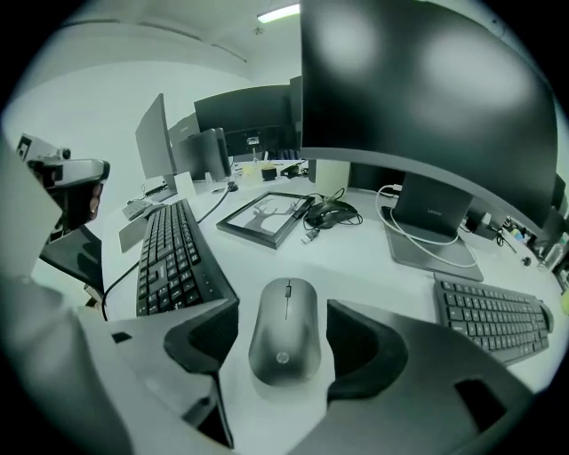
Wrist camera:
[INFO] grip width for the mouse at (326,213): 49mm
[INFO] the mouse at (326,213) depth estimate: 244mm
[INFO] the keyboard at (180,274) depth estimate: 156mm
